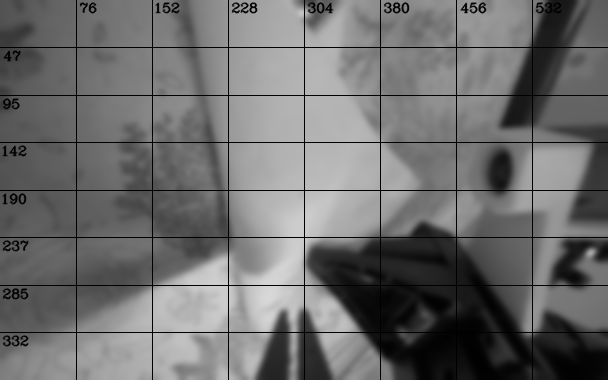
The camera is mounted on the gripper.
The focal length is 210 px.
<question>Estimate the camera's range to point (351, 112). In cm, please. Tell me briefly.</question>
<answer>9.7 cm or so.</answer>
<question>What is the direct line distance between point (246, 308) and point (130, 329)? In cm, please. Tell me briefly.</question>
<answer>Close to 5.4 cm.</answer>
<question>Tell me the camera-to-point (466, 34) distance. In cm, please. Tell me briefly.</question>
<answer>Roughly 17.7 cm.</answer>
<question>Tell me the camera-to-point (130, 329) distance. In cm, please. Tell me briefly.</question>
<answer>Around 9.7 cm.</answer>
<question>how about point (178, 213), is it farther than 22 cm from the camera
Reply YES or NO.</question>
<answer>NO</answer>
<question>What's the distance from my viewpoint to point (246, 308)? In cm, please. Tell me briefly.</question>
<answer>Roughly 12.3 cm from the viewpoint.</answer>
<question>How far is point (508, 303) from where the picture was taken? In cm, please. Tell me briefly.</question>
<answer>I'd say 10.6 cm.</answer>
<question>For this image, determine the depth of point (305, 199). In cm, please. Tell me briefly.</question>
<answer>About 10.5 cm.</answer>
